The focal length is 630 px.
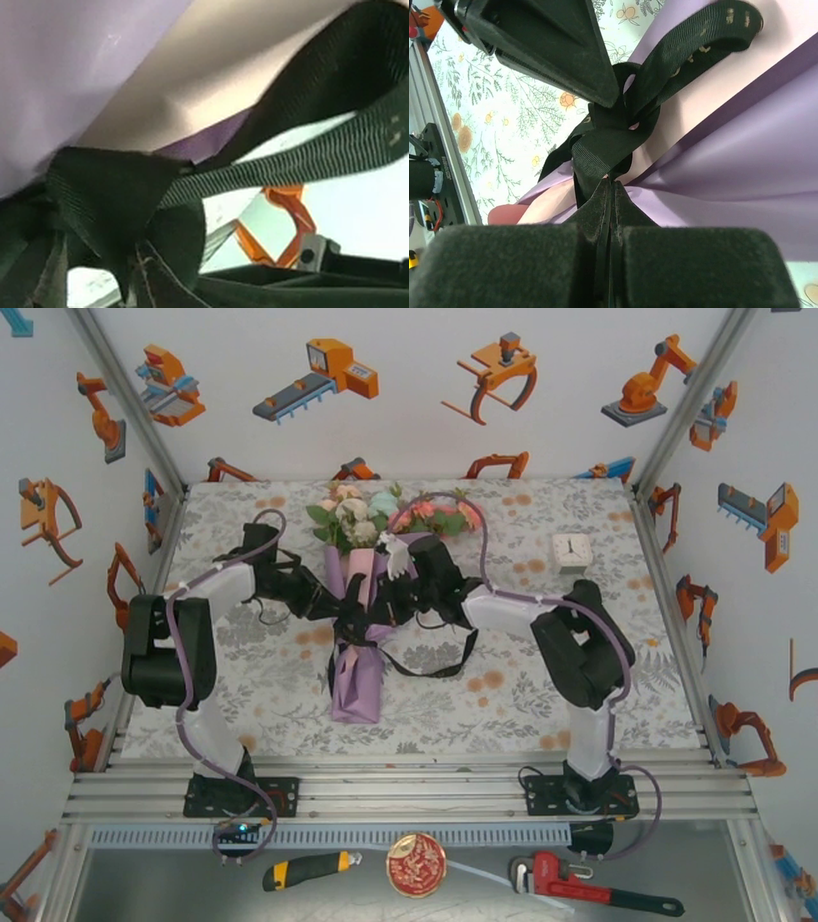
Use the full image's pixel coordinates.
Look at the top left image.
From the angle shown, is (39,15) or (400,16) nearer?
(39,15)

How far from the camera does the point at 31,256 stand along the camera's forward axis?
0.121 meters

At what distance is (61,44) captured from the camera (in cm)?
11.7

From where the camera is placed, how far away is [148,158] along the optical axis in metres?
0.149

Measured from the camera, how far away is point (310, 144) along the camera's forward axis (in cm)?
15.0

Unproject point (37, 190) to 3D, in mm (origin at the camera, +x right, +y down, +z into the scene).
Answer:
(-43, 9, 156)

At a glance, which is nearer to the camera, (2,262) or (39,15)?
(39,15)

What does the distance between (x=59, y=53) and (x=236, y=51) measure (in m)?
0.050

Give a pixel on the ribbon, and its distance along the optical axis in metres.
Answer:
(334,111), 0.150 metres

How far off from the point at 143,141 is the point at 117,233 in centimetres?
3.6

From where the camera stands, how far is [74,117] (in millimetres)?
133

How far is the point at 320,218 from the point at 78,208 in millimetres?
792

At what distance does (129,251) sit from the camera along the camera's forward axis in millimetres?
134

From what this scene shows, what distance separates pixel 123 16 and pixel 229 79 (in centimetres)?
5.2

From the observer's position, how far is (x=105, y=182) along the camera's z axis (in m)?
0.141

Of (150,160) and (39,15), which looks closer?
(39,15)

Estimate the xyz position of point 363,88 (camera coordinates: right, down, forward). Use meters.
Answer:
(0.034, -0.014, 0.147)

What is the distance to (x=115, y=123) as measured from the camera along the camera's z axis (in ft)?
0.523
